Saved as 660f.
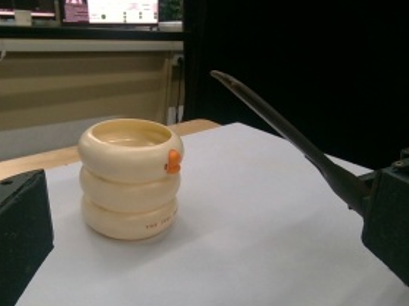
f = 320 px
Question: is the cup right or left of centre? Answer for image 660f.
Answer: left

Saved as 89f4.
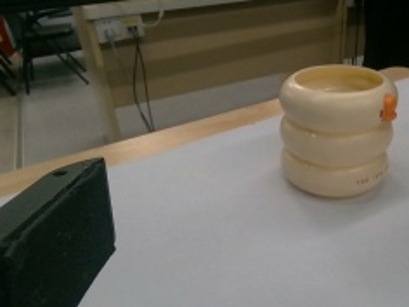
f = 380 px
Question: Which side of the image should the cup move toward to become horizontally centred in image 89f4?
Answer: left

